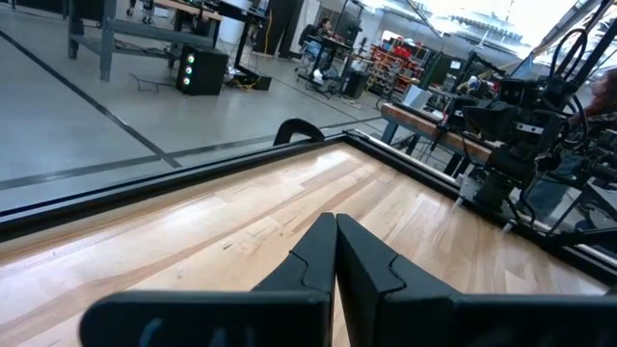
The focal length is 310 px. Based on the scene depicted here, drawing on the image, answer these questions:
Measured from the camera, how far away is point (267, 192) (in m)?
0.453

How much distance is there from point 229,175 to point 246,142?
244.0 centimetres

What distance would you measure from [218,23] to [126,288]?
4.207 meters

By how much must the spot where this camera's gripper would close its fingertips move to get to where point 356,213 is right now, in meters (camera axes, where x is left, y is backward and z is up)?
(-0.061, -0.383, -0.039)

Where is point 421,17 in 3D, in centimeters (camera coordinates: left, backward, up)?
(-170.8, -477.1, 244.3)

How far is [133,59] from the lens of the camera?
12.410 feet

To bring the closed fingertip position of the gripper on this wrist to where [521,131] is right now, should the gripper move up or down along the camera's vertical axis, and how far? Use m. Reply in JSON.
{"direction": "up", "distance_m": 0.092}

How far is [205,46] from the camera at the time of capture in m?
3.537

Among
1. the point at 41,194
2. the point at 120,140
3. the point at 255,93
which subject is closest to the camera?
the point at 41,194

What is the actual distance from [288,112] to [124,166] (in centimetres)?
253.8

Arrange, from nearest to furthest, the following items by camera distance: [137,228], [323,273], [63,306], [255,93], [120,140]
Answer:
[323,273]
[63,306]
[137,228]
[120,140]
[255,93]

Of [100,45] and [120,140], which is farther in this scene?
[100,45]

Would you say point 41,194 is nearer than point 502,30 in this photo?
Yes

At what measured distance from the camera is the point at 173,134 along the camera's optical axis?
8.030 ft

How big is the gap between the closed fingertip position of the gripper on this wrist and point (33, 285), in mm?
244

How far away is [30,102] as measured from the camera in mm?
2117

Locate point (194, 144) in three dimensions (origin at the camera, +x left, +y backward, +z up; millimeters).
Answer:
(913, -2444, 255)

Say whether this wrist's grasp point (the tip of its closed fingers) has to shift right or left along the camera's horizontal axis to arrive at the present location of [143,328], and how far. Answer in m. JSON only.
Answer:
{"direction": "left", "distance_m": 0.029}

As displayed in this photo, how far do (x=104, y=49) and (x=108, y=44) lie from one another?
0.057 m

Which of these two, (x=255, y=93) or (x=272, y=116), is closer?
(x=272, y=116)

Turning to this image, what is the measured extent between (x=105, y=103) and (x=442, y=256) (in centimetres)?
284.2

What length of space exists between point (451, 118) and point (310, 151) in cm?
29.0

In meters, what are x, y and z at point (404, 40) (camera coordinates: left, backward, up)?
(-1.479, -4.909, 2.158)

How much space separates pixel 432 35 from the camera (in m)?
4.887

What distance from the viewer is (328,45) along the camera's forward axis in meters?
5.068

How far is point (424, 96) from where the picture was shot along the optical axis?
74.31 inches

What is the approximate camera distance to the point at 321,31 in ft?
16.517
